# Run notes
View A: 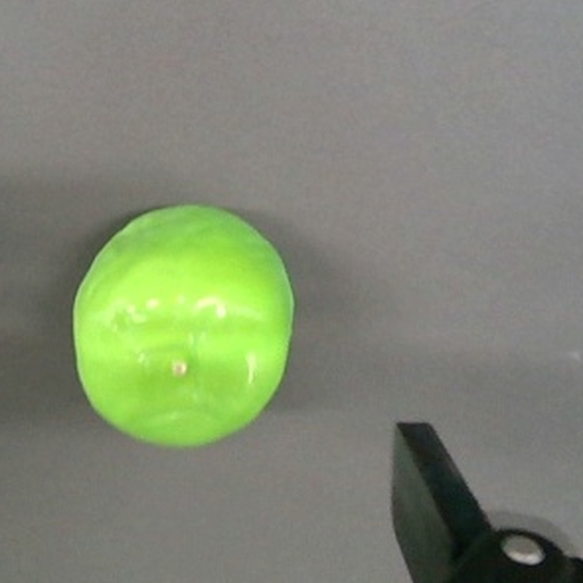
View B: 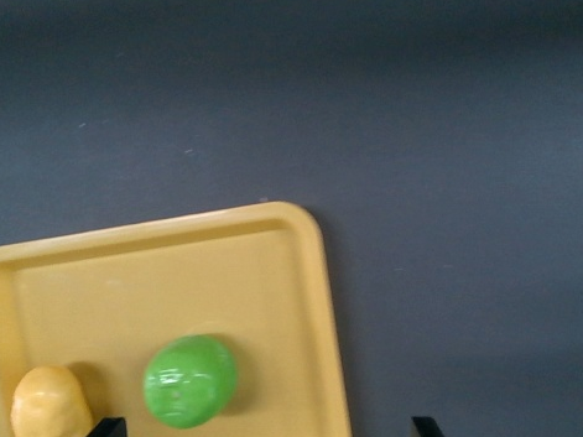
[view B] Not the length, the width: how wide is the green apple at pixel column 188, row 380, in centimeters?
8.4 centimeters.
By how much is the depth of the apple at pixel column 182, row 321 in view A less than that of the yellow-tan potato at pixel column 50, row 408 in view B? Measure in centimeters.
17.1 centimeters.
